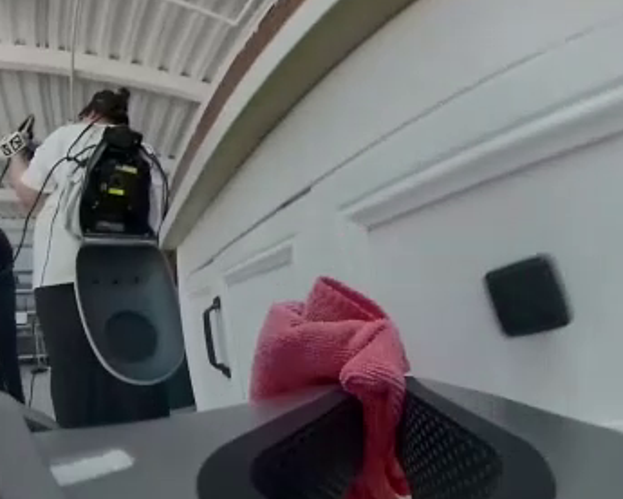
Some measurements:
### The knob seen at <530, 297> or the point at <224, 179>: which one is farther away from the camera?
point at <224, 179>

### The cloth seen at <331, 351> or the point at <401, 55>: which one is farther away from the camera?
point at <401, 55>

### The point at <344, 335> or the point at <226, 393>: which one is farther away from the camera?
point at <226, 393>

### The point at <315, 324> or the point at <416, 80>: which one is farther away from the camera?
point at <416, 80>

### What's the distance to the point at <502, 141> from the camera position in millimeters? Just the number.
98

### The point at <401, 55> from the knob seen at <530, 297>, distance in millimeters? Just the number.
162

